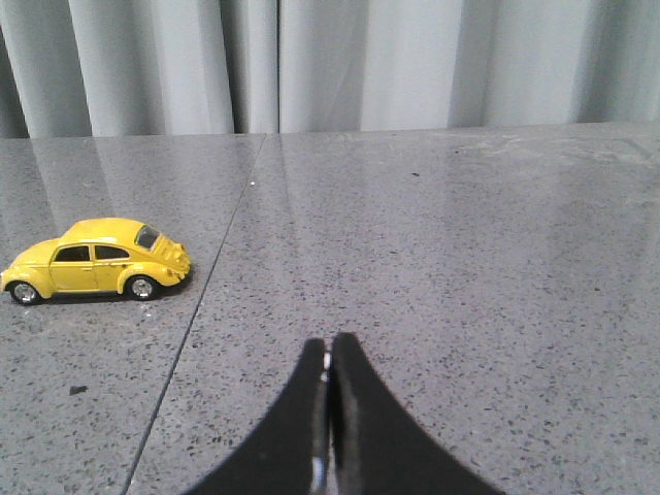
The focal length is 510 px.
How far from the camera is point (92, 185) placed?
1.654 feet

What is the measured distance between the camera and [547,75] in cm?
67.9

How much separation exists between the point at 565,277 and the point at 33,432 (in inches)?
11.74

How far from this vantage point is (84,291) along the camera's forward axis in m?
0.304

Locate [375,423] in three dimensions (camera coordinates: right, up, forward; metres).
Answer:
(0.007, -0.028, 0.077)

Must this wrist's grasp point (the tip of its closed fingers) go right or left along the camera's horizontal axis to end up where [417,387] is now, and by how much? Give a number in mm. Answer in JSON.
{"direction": "right", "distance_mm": 39}

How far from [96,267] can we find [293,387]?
24.5cm

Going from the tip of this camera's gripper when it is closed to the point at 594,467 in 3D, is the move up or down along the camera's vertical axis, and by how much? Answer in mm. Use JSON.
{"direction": "down", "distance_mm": 56}

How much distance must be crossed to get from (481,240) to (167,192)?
288mm

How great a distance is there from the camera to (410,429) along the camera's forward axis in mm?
76

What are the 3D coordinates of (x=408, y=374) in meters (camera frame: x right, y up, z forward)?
(0.039, -0.066, 0.242)

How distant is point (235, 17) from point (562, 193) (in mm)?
436

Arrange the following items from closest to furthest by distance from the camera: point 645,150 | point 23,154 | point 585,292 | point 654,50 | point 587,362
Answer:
point 587,362, point 585,292, point 645,150, point 23,154, point 654,50

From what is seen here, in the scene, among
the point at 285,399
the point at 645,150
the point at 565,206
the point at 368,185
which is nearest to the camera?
the point at 285,399

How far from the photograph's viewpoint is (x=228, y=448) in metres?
0.205

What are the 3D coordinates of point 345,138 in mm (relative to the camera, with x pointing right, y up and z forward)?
(24, 124, 647)

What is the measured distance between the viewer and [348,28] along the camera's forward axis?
66.7 cm

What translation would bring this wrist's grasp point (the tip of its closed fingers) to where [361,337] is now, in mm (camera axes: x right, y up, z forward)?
(15, -22, 152)

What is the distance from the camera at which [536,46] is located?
2.197 ft

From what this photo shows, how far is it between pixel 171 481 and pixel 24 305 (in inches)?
6.92

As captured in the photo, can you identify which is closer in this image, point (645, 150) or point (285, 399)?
point (285, 399)

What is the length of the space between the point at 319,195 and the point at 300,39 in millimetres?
270

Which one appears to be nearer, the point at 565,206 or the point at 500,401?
the point at 500,401

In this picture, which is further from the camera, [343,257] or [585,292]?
[343,257]

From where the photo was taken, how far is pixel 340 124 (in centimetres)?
71.8

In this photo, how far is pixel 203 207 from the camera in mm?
443

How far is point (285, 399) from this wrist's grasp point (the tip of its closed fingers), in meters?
0.033
